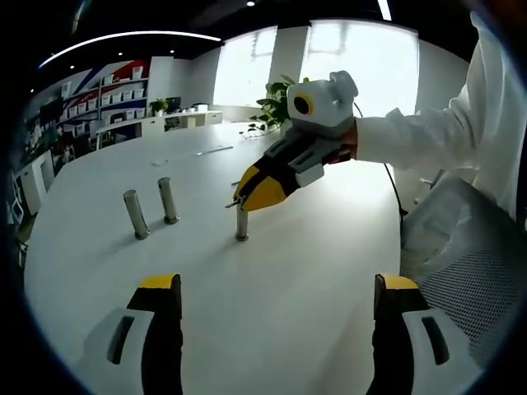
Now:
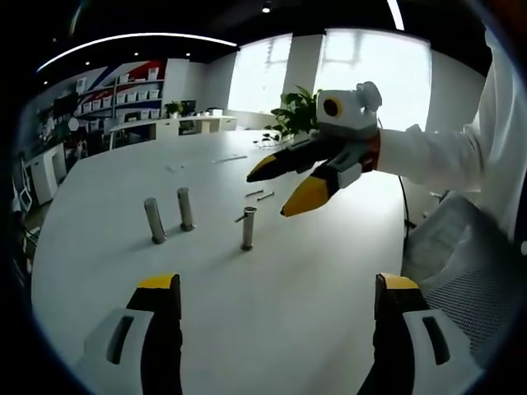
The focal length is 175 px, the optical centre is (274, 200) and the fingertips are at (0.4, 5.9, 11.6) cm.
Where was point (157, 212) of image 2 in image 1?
[138, 205]
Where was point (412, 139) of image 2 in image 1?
[392, 124]
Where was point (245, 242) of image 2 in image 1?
[240, 231]
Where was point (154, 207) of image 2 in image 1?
[134, 200]
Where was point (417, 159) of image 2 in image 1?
[398, 144]
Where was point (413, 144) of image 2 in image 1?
[394, 129]
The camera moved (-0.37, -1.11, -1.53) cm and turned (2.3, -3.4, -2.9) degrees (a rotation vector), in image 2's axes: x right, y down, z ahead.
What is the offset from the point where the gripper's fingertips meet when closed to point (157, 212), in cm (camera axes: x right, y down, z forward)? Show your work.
Same point in image 1: (138, 205)
Lens distortion: too large to triangulate
Depth: about 19.6 cm
Right of the camera: about -15.7 cm
Down from the camera: about 1.5 cm
Offset = (right, down, depth) - fingertips = (-15.7, 1.5, 19.6) - (0.4, 5.9, 11.6) = (-16.1, -4.4, 8.0) cm
Between the fingers? no
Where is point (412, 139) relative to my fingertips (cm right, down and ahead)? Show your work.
Same point in image 1: (392, 124)
Lens distortion: too large to triangulate
Depth: about 18.6 cm
Right of the camera: about 20.5 cm
Down from the camera: about -9.1 cm
Offset = (right, down, depth) - fingertips = (20.5, -9.1, 18.6) - (0.4, 5.9, 11.6) = (20.1, -15.0, 7.0) cm
Between the fingers? no
